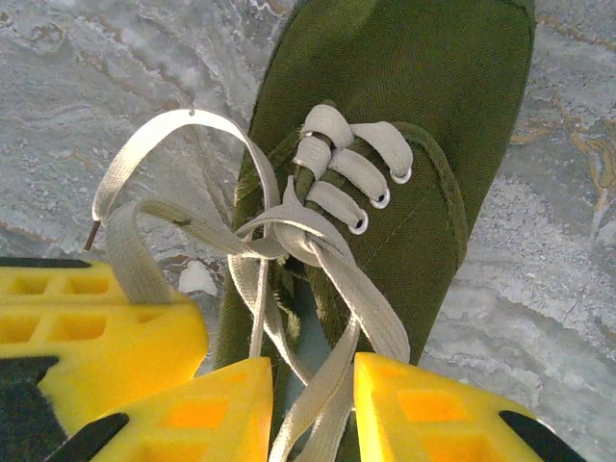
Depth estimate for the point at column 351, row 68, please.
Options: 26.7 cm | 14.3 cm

14.3 cm

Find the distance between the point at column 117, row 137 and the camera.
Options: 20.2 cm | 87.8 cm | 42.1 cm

20.2 cm

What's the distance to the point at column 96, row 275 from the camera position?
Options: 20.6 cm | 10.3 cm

10.3 cm

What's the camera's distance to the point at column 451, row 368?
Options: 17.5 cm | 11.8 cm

17.5 cm

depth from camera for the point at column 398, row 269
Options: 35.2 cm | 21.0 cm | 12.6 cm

12.6 cm

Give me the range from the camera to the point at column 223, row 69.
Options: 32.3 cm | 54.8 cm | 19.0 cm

19.0 cm

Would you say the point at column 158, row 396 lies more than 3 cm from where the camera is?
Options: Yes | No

Yes

